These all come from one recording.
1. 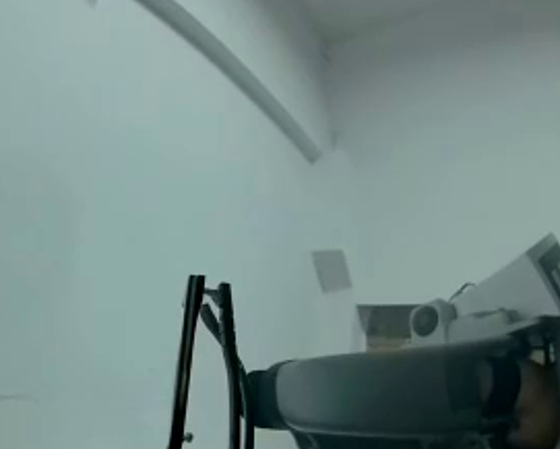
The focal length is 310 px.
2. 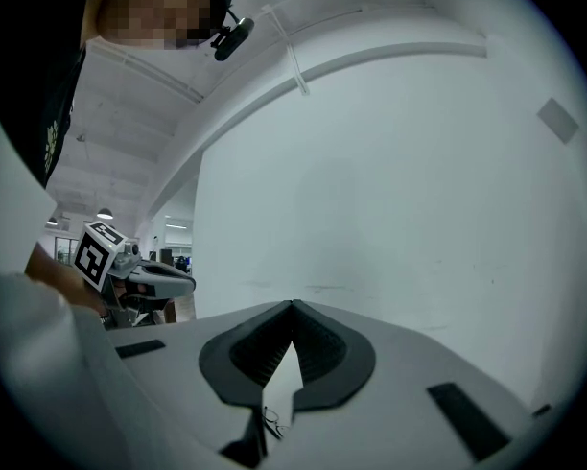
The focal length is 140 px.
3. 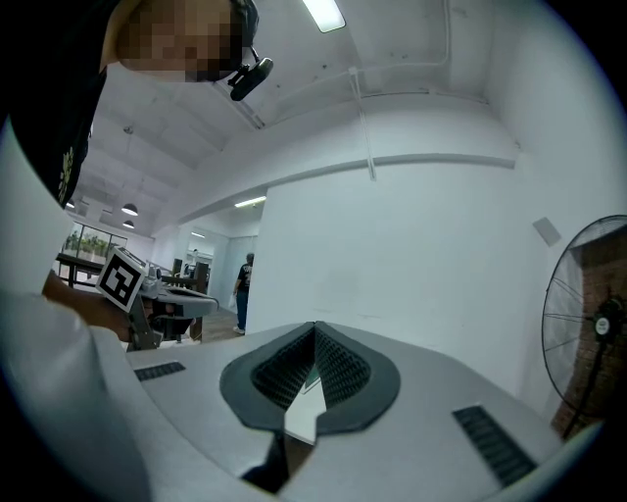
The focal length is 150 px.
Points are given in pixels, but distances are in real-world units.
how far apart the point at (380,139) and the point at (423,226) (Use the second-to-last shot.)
My estimate is 33.1 cm.
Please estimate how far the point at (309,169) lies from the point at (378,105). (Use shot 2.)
Looks like 39.9 cm.
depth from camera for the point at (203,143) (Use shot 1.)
92.8 cm or so.
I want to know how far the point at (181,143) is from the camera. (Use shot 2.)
It's 154.4 cm away.
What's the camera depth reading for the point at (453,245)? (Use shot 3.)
Roughly 68.7 cm.
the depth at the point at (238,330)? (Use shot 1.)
Close to 92.6 cm.
